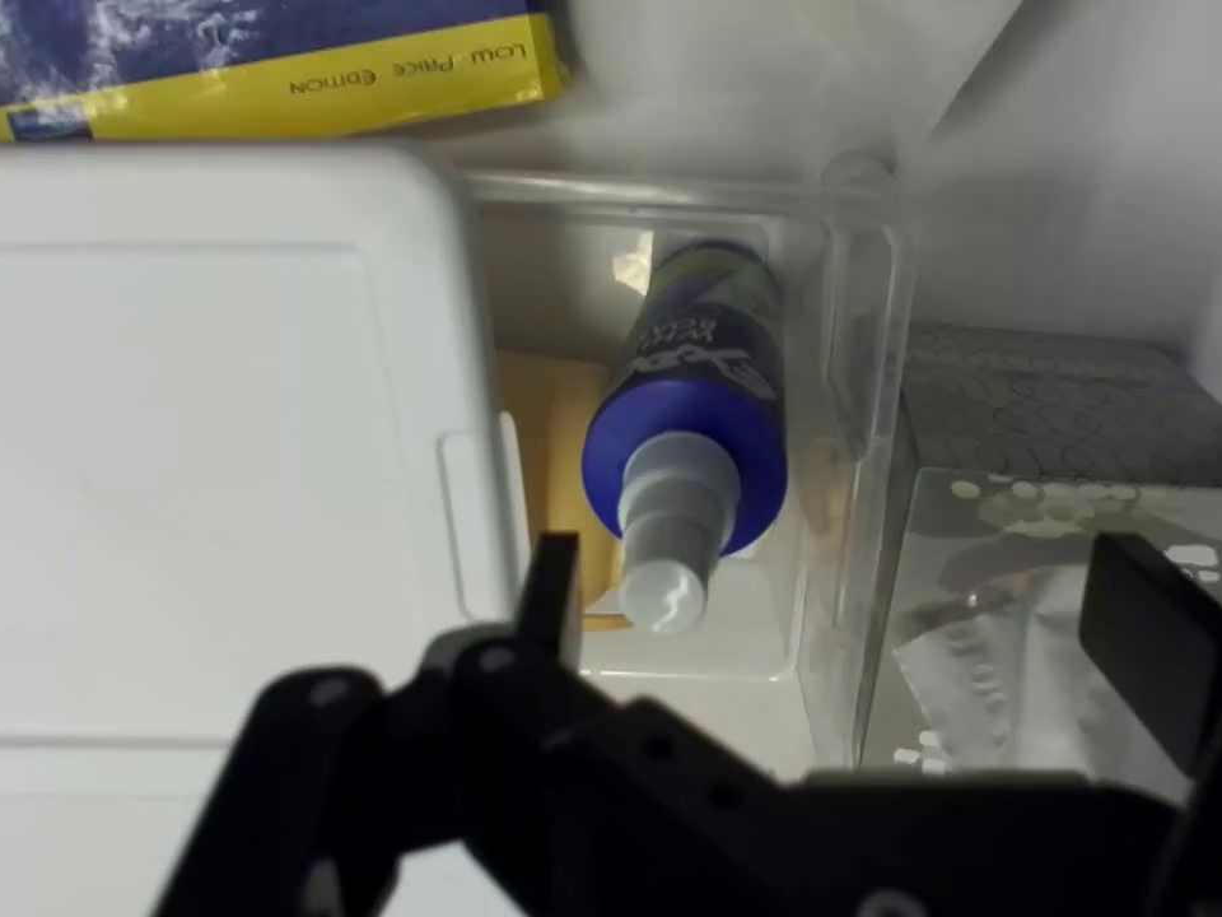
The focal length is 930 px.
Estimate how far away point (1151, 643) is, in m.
0.137
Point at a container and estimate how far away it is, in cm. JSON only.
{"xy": [756, 673], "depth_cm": 42.2}
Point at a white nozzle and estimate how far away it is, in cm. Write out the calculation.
Position in the image: (677, 501)
Edges: (620, 522), (725, 542)
Size in pixels = √((725 - 620)² + (542 - 522)²) = 107 px
Actual size ≈ 2.3 cm
Distance from the camera = focal length × actual size / size in pixels = 930 × 2.3 / 107 = 20.0 cm
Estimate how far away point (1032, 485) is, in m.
0.240
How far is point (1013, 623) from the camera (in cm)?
24.5
